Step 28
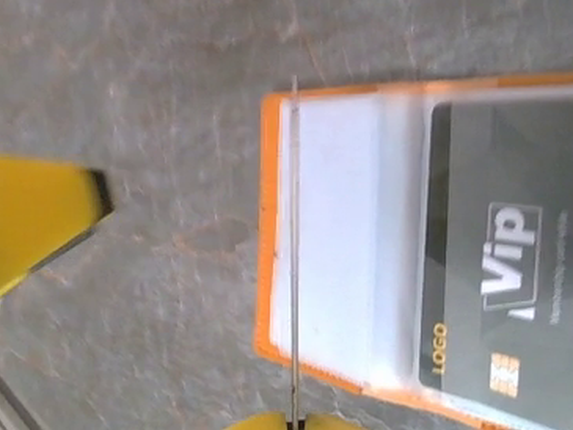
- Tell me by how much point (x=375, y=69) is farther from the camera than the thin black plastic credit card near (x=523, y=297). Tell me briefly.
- Depth difference is 1.8 inches.
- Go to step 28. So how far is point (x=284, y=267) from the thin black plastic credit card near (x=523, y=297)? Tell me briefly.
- Around 3.9 inches, point to point.
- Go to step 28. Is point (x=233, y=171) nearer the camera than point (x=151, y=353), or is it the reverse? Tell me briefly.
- The closer one is point (x=233, y=171).
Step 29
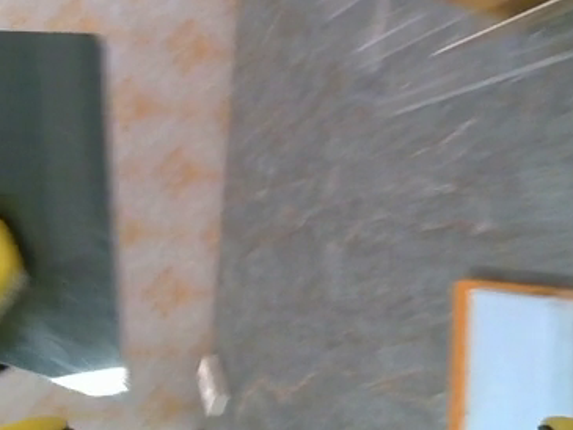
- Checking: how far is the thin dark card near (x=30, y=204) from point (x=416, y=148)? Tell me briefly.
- 9.6 inches
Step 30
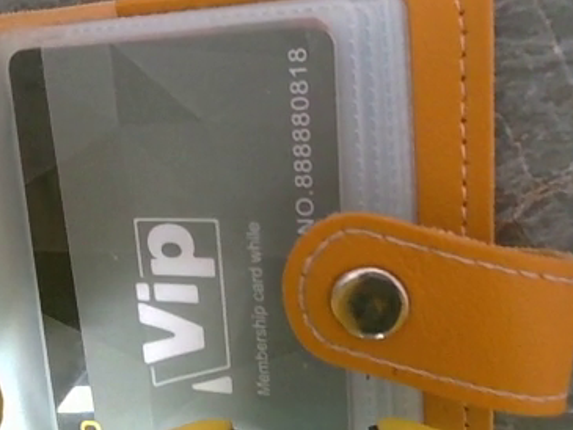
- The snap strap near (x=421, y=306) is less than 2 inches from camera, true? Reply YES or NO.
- NO
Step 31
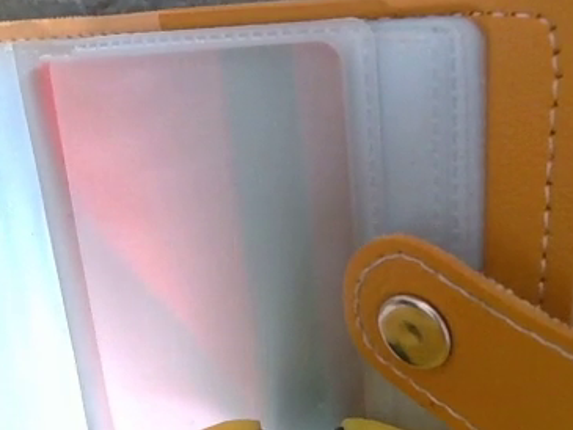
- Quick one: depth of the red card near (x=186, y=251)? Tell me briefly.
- Roughly 3.7 inches.
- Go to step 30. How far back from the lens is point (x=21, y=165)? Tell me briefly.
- 4.2 inches or so.
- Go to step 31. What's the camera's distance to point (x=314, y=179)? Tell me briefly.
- Around 3.2 inches.
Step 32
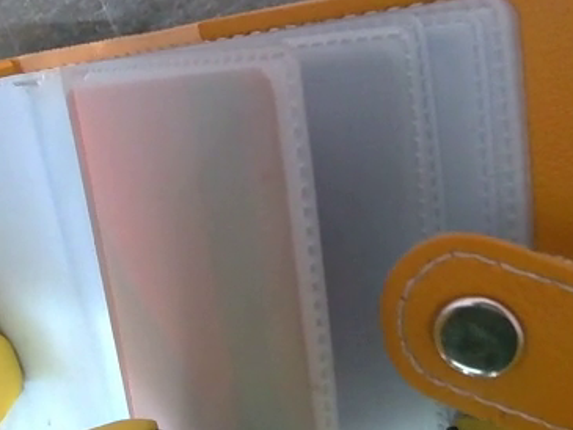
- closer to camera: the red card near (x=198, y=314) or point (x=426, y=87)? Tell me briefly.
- Point (x=426, y=87) is in front.
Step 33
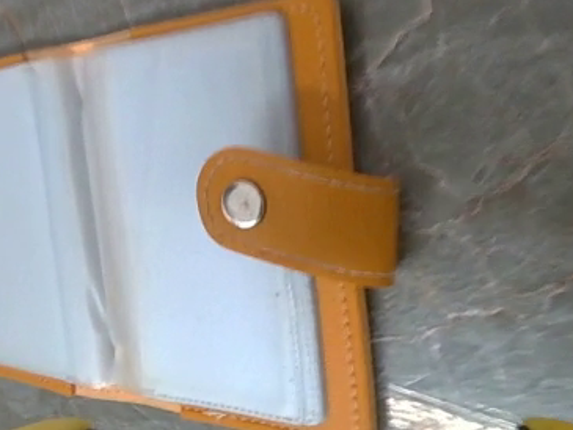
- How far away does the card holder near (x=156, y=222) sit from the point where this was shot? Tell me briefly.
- It's roughly 6.2 inches from the lens.
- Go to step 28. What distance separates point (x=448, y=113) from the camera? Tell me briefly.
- Roughly 6.9 inches from the viewpoint.
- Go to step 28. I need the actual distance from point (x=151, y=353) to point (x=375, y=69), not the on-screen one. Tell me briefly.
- Somewhere around 8.2 inches.
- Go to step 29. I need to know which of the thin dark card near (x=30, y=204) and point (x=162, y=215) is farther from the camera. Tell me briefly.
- Point (x=162, y=215) lies farther out.
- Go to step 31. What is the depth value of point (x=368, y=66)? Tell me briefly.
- It's 2.9 inches away.
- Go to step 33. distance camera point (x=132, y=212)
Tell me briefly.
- Approximately 6.3 inches.
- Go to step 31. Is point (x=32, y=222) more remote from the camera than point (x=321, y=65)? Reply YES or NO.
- YES
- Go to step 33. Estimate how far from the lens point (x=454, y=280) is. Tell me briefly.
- 5.0 inches, roughly.
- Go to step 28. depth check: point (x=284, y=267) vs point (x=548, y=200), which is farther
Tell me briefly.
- Point (x=284, y=267) is further.
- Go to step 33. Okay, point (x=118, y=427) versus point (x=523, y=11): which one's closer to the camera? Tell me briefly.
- The nearer one is point (x=523, y=11).
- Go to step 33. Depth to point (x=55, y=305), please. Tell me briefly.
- The depth is 7.3 inches.
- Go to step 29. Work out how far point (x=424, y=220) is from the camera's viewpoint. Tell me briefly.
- Approximately 13.2 inches.
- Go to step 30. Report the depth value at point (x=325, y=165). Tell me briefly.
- Depth: 3.5 inches.
